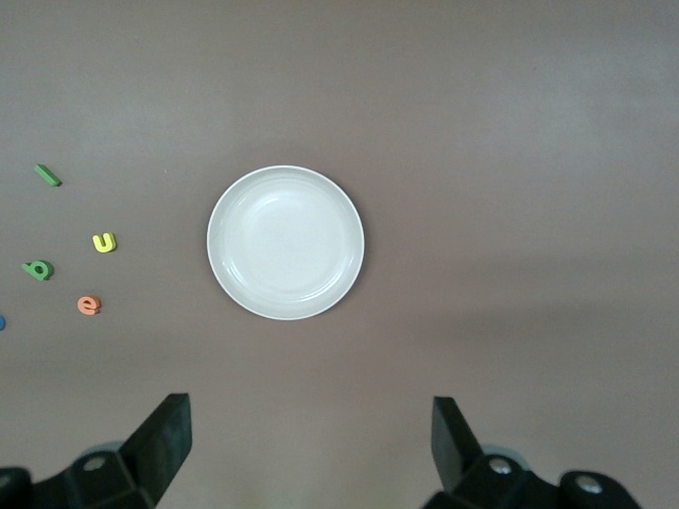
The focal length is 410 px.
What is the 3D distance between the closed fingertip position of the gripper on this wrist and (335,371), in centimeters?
42.8

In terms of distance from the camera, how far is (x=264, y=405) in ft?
1.934

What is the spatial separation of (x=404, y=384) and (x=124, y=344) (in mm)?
398

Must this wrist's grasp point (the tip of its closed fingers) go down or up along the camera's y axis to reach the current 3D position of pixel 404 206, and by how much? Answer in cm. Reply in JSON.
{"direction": "up", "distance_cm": 12.5}

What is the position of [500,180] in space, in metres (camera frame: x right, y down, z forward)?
(0.204, -0.097, 0.529)

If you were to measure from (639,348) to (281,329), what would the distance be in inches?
19.80

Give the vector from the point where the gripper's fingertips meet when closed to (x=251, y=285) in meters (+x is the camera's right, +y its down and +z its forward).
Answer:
(-0.109, -0.020, 0.384)

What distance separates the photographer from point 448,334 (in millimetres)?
568

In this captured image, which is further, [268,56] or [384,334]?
[384,334]

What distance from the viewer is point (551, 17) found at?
0.492m

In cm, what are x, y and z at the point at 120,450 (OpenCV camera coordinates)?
(-6.1, 5.4, 11.3)

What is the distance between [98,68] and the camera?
0.501m

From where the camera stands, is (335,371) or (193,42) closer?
(193,42)

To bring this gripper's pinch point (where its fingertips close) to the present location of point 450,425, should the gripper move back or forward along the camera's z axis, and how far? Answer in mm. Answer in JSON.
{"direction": "back", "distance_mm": 40}

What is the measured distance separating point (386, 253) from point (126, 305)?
0.362m

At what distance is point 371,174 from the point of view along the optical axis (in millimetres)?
527

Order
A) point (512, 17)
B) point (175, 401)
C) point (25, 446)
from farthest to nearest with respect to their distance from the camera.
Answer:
point (25, 446) > point (512, 17) > point (175, 401)

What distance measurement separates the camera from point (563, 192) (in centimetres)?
53.2

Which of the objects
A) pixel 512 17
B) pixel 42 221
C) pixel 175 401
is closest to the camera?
pixel 175 401

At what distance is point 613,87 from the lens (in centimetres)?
50.7

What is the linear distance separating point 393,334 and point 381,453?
7.37 inches

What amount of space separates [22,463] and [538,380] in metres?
0.767

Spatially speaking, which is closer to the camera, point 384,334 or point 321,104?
point 321,104

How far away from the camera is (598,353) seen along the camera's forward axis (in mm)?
574

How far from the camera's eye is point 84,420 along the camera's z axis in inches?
23.41

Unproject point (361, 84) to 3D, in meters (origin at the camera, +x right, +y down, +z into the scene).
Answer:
(0.023, -0.212, 0.506)

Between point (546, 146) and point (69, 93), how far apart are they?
0.605 meters
